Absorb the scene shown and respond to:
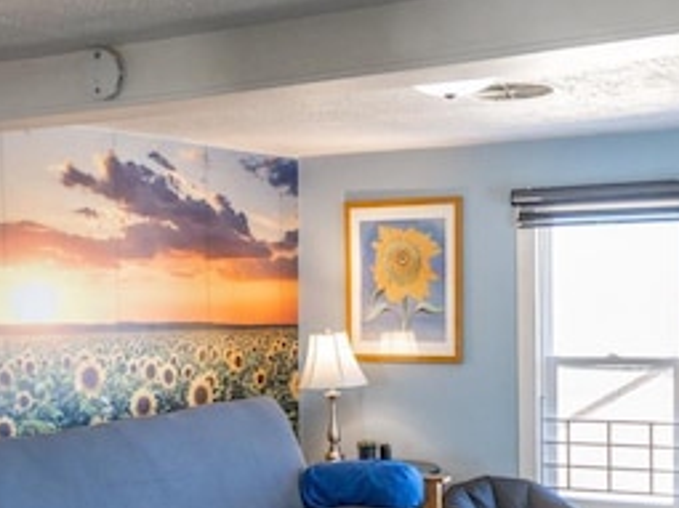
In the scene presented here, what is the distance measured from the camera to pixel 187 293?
5.48 meters

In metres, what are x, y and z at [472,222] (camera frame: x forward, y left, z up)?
(5.79, -0.70, 0.16)

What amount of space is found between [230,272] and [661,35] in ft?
11.6

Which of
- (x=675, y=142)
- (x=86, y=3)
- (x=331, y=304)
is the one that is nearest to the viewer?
(x=86, y=3)

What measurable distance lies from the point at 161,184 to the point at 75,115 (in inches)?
72.0

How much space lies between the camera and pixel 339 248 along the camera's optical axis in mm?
6172

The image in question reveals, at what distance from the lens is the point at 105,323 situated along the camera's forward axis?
16.3ft

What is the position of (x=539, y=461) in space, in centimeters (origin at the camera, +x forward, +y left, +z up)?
(559, -104, -108)

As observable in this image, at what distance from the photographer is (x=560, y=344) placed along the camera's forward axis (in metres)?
5.61

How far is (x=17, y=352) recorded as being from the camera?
4.56 m

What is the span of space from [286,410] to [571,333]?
65.5 inches

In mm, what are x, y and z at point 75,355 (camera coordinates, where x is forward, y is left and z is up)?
(4820, 1115, -441)

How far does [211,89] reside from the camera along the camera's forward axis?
126 inches

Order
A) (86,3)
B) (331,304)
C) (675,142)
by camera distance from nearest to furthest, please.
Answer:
(86,3) < (675,142) < (331,304)

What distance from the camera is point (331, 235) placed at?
620 centimetres

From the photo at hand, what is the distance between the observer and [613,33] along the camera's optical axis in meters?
2.58

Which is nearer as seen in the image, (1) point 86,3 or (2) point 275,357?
(1) point 86,3

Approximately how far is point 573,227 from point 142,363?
2218 mm

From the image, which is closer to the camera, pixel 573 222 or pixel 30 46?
pixel 30 46

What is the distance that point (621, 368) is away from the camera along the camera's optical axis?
214 inches

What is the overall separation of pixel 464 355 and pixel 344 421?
852 mm

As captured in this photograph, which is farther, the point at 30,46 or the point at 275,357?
the point at 275,357

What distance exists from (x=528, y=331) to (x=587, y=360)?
13.2 inches
